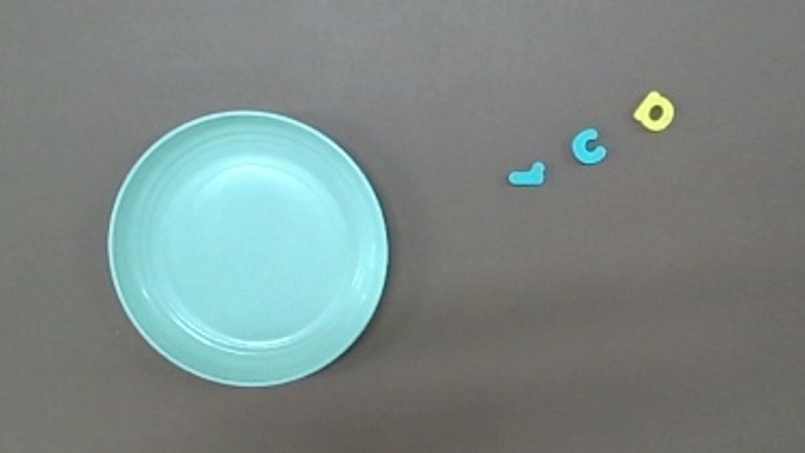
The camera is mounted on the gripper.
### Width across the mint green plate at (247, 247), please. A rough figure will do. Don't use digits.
Twenty centimetres

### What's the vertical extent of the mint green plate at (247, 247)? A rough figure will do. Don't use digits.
Two centimetres

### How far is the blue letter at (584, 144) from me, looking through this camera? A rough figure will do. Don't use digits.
Sixty-one centimetres

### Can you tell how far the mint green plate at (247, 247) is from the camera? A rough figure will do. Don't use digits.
Sixty-one centimetres

